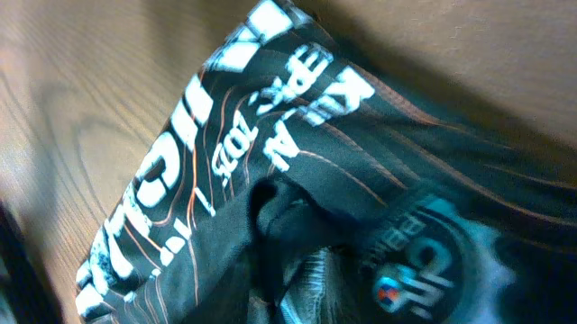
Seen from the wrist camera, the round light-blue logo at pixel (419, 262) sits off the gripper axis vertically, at 12 millimeters up.
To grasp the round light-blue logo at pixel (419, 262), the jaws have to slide right.
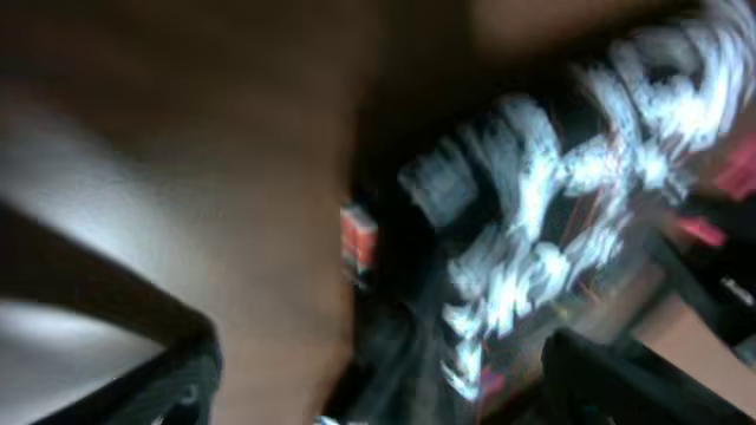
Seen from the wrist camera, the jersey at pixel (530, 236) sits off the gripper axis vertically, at 20 millimeters up.
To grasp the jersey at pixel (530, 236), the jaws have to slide right.
